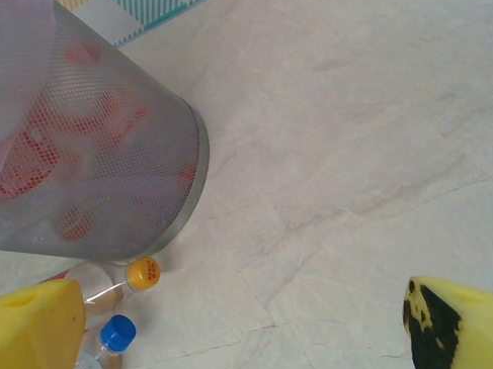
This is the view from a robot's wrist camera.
Prompt: If rows were numbered upward starting from the bottom edge, which of the blue cap at (117, 333) or the orange cap at (143, 273) would be in a lower-numbered row? Answer in JSON.
Response: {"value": "the blue cap"}

Prompt: If the orange cap at (143, 273) were slid left in the camera's view with the gripper held still, would the two get closer? Answer in JSON.
Response: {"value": "no"}

Prompt: Does the left half of the photo contain less or more of the blue cap at (117, 333) than the right half? Answer in JSON.
Response: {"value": "more"}

Prompt: From the wrist camera's view, which side of the blue cap at (117, 333) faces away from the gripper: right or left? Answer in JSON.
Response: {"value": "left"}

